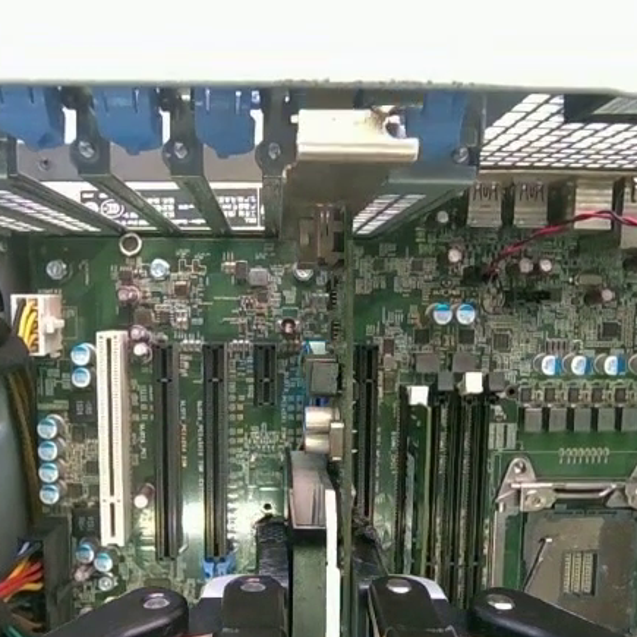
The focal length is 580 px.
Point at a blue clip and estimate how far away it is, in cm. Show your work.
Location: (129, 116)
Opposite edges: (97, 120), (161, 120)
Size in the image = 161 − 97 = 64 px
True size ≈ 1.2 cm
Depth = focal length × true size ÷ size in the image = 580 × 1.2 ÷ 64 = 10.9 cm
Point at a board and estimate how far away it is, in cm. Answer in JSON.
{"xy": [252, 293], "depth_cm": 23.6}
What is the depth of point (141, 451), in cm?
23.9
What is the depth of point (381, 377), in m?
0.24
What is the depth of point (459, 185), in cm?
12.9
